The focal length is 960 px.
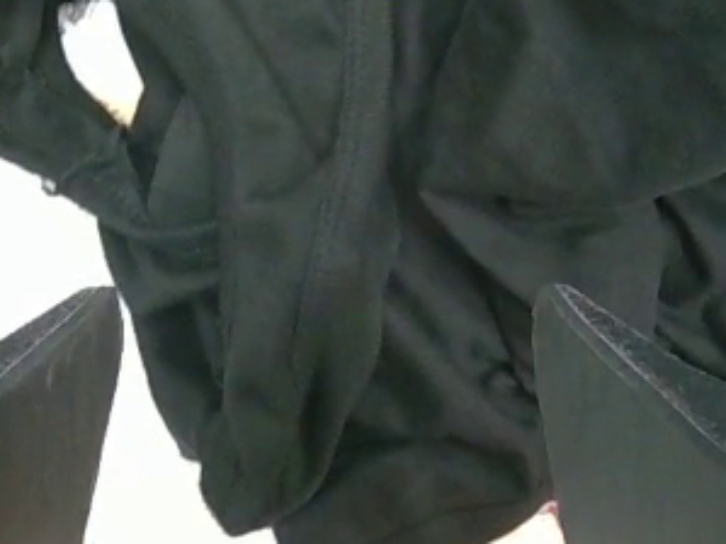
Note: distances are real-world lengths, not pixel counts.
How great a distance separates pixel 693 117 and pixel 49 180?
183mm

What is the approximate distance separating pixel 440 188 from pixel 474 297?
45 millimetres

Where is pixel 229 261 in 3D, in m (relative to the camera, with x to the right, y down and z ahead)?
(-0.036, -0.003, 0.254)

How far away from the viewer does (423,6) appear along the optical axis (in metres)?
0.269

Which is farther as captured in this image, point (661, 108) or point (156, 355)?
point (156, 355)

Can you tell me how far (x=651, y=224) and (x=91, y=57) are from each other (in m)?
0.195

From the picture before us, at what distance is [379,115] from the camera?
26.6 cm

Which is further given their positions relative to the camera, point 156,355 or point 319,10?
point 156,355

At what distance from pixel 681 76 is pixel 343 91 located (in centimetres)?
10.4

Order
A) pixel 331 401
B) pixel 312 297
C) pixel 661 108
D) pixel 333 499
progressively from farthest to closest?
pixel 333 499 → pixel 331 401 → pixel 312 297 → pixel 661 108

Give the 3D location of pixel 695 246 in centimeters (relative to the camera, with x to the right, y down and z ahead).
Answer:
(9.8, -0.8, 28.4)

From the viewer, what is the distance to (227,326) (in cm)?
25.7

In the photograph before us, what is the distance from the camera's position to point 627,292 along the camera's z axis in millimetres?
275

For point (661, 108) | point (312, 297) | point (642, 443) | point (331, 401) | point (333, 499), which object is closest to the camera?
point (642, 443)

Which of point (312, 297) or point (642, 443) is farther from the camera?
point (312, 297)

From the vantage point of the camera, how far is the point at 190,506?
12.48 inches

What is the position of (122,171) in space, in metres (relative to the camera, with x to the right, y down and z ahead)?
(-0.073, -0.031, 0.285)

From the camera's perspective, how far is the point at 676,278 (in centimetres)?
29.2

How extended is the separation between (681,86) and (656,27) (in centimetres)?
1.4

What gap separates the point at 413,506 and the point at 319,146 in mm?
111

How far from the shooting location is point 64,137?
297 millimetres

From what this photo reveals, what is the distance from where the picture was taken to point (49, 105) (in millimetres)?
303

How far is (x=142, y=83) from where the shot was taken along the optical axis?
324 millimetres
